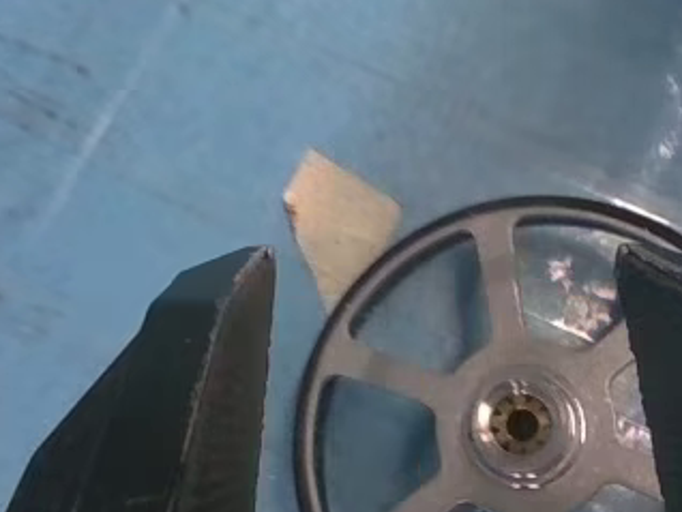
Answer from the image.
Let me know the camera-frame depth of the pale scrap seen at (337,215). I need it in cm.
18.3
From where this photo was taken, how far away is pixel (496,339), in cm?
16.6
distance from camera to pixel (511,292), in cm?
16.8
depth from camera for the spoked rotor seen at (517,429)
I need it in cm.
16.1
